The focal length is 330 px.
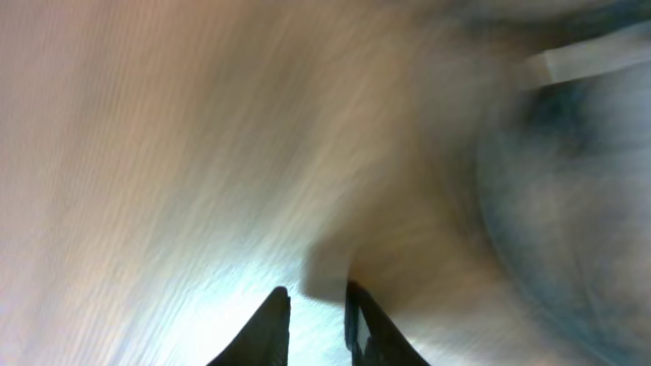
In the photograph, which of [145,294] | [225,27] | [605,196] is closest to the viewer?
[605,196]

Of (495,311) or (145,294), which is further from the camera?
(145,294)

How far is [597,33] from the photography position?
7.0 cm

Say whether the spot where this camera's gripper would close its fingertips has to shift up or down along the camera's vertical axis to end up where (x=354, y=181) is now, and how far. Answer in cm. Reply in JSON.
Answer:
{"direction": "up", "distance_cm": 3.5}

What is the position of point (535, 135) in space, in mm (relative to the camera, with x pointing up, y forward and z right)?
(11, 76, 50)

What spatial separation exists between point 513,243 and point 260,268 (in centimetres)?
7.1

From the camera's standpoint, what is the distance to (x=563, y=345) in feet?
0.267

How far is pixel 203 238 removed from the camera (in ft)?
0.356

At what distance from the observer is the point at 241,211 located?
103mm

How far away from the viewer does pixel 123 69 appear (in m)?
0.108

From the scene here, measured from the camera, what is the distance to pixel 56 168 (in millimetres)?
123

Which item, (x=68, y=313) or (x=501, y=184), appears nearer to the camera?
(x=501, y=184)

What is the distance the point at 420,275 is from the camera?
0.089 metres

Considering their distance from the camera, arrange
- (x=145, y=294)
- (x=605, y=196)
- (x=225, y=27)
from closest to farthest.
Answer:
(x=605, y=196), (x=225, y=27), (x=145, y=294)

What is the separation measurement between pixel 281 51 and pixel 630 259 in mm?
100

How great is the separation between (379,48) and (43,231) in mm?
145

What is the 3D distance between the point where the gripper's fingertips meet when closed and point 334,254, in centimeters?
1.4

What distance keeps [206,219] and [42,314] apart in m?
0.098

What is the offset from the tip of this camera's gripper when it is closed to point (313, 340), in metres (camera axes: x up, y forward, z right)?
(-0.014, 0.006, -0.002)

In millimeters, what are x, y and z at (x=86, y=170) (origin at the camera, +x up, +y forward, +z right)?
(4, 119, -86)

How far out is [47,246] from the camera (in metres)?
0.131

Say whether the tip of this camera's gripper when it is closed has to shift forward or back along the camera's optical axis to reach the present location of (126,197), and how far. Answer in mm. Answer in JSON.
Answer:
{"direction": "forward", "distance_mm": 21}

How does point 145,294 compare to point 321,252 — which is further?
point 145,294

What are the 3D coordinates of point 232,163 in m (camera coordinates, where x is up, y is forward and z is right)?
(0.006, 0.101, -0.028)

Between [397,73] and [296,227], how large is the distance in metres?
0.051

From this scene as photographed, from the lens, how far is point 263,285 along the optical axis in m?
0.103

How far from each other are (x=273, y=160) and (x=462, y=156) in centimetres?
5.2
